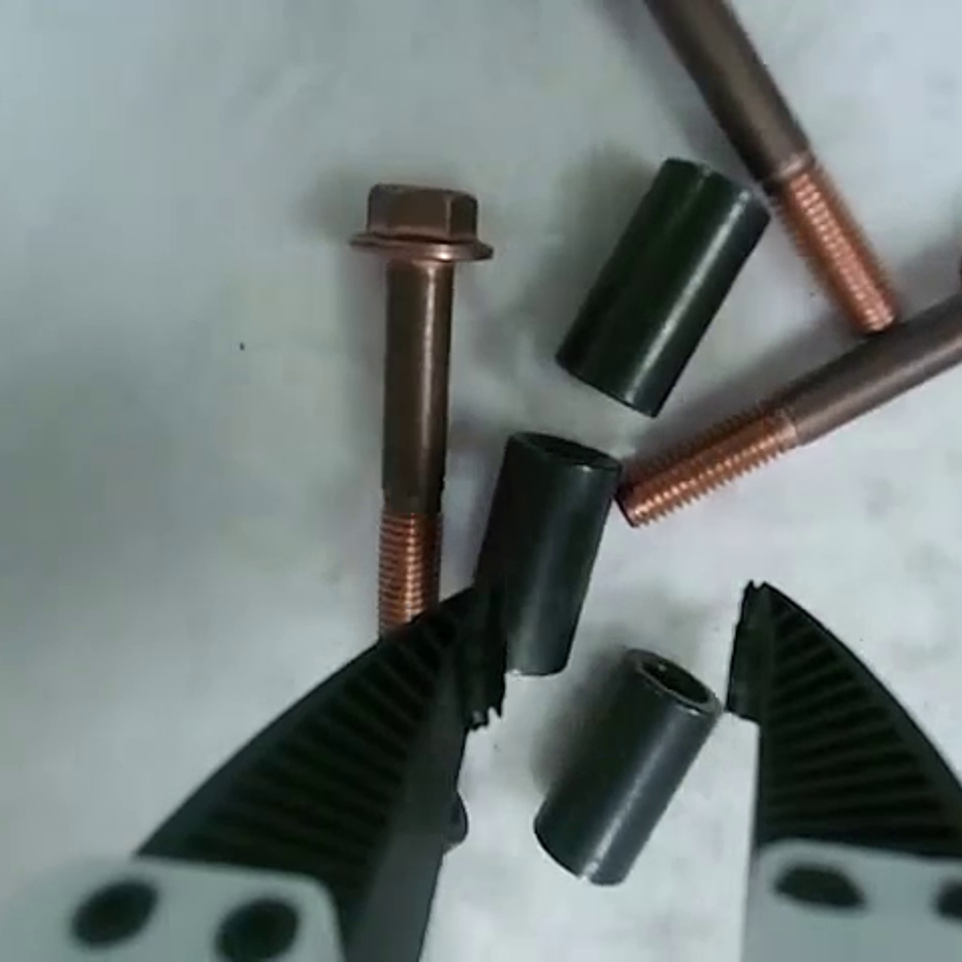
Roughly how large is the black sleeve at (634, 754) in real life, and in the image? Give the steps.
Physical size ≈ 3.5 cm
Endpoints: (571, 871), (681, 668)
Size in the image = √((681 − 571)² + (871 − 668)²) = 231 px
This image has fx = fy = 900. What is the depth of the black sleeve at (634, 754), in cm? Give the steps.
Distance from the camera = focal length × physical size / size in the image = 900 × 3.5 / 231 = 13.6 cm
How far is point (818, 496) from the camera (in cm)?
14.2
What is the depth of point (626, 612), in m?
0.144
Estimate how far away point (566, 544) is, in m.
0.129
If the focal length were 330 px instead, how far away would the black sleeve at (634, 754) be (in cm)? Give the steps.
Distance from the camera = focal length × physical size / size in the image = 330 × 3.5 / 231 = 5.0 cm
